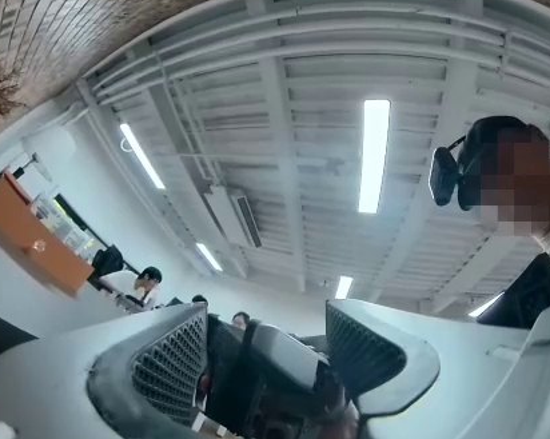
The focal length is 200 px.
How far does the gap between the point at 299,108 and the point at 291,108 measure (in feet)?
0.28

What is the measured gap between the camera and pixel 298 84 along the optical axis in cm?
168.8

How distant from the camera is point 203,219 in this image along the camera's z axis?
4069mm

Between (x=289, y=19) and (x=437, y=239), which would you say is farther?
(x=437, y=239)

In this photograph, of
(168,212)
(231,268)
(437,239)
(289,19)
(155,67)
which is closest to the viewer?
(289,19)

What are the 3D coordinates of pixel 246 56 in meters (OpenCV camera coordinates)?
(-0.215, -1.290, 1.287)

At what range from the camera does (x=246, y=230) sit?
11.391 ft

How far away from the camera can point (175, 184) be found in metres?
3.49

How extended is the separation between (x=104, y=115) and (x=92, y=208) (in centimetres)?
183.8

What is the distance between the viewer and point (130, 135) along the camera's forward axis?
208.6 centimetres

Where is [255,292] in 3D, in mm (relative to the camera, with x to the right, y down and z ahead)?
(-447, 1762, 4717)

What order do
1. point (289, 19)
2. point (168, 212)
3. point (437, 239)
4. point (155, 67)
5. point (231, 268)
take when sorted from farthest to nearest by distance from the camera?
point (231, 268) > point (168, 212) > point (437, 239) > point (155, 67) > point (289, 19)

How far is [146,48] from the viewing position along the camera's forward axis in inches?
63.17

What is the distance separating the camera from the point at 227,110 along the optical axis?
2108mm

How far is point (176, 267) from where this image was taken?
17.482 feet

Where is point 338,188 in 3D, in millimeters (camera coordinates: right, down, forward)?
(813, -382, 2503)

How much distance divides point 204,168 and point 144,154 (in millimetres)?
893

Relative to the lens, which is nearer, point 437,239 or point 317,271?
point 437,239

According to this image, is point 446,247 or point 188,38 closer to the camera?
point 188,38

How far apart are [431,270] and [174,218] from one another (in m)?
5.23

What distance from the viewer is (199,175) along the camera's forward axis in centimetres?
298.2

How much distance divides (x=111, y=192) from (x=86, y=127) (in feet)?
4.49

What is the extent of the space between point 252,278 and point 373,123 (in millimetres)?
4427
